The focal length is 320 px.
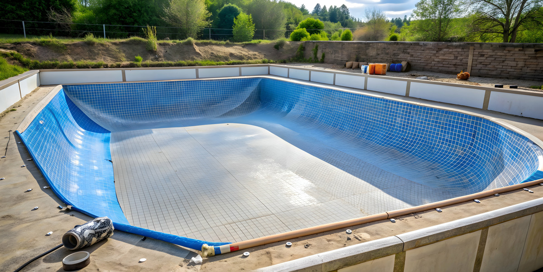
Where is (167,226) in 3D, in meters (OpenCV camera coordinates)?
(-0.96, 0.84, 2.95)

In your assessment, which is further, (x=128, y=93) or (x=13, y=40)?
(x=13, y=40)

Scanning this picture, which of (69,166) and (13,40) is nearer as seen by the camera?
(69,166)

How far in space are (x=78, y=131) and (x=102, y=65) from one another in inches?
242

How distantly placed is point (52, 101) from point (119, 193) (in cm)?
337

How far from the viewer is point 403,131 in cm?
528

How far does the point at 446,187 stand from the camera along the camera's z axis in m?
3.82

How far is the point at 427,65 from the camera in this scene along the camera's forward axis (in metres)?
10.6

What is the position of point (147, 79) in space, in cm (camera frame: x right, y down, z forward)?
(-323, -146, 827)

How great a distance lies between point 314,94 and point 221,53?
8.80 meters

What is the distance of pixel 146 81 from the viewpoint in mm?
8164

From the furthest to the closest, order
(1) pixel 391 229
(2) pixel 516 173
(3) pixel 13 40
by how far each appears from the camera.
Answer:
1. (3) pixel 13 40
2. (2) pixel 516 173
3. (1) pixel 391 229

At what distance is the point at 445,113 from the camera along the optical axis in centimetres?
487

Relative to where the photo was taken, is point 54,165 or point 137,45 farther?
point 137,45

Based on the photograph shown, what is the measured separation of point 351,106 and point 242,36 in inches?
497

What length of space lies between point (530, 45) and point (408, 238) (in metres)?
9.50

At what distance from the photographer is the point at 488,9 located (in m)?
14.6

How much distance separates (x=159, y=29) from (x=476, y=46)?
14829mm

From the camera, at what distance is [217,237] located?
109 inches

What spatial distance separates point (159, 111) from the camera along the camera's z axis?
7.61 m

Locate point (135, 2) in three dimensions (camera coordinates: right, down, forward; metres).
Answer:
(-7.69, -7.56, 18.00)

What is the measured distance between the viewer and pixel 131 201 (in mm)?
3443

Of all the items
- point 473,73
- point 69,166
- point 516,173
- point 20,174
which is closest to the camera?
point 20,174
